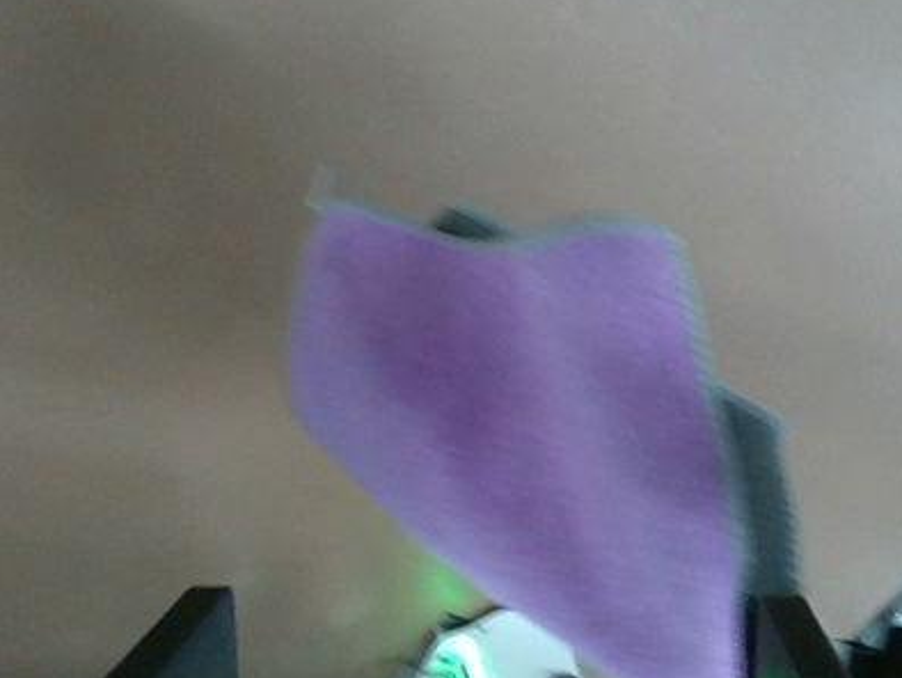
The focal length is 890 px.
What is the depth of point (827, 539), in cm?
115.2
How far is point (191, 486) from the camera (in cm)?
67.6
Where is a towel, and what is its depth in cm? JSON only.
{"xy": [513, 388], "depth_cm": 20.5}
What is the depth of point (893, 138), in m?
0.772
